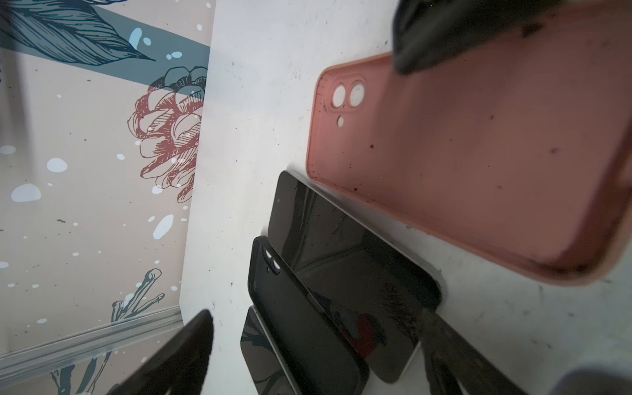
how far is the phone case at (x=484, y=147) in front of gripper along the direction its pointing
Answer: 28 millimeters
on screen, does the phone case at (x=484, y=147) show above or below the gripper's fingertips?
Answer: above
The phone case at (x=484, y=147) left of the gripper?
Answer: no
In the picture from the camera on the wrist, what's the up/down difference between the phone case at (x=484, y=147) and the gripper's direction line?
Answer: up: 62 millimeters
